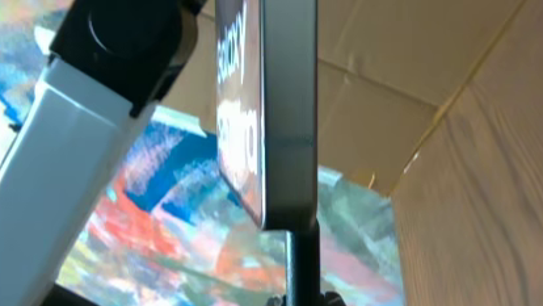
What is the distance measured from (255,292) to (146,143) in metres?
0.488

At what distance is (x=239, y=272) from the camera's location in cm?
106.1

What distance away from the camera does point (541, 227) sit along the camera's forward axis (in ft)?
1.347

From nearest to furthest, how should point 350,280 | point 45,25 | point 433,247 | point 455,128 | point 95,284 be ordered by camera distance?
point 433,247 < point 455,128 < point 45,25 < point 350,280 < point 95,284

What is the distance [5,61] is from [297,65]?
90.2 cm

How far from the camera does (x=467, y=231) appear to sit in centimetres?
53.0

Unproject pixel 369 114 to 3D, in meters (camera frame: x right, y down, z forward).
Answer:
(0.173, -0.066, 0.746)

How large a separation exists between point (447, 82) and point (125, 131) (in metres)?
0.588

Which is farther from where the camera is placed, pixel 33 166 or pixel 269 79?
pixel 33 166

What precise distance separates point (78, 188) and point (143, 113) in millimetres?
56

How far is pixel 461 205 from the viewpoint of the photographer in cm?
56.9

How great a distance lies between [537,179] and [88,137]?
1.436 ft

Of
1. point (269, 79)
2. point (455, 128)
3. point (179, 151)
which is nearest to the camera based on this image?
point (269, 79)

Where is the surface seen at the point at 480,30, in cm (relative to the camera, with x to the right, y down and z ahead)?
(31.5, -18.3, 63.1)

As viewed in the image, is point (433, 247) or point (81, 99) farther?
point (433, 247)

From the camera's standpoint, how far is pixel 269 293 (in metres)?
1.094

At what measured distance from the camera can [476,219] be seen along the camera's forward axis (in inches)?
20.46

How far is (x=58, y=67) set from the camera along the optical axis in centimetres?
22.9

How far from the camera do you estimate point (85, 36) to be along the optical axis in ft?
0.742

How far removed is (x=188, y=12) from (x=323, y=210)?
2.302 ft

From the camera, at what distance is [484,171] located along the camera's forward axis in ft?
1.775

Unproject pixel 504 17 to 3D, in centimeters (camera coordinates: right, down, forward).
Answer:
(34.2, -19.8, 61.4)
